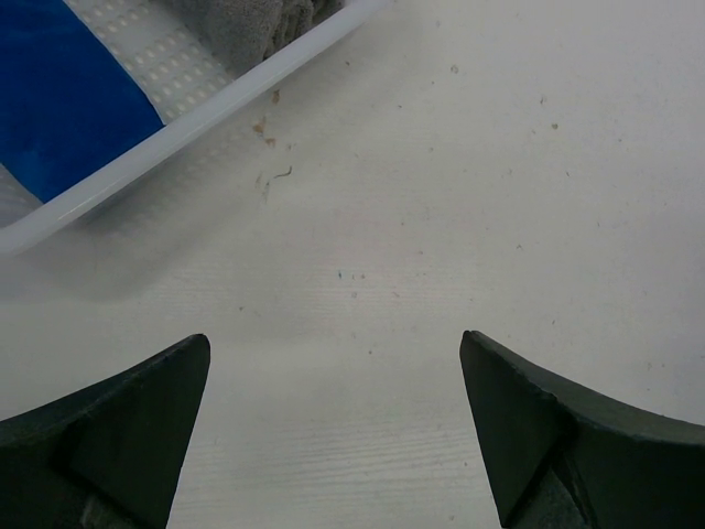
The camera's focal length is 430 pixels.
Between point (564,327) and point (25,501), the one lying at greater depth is point (564,327).
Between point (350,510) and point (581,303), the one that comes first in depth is point (350,510).
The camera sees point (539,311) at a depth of 36.4 cm.
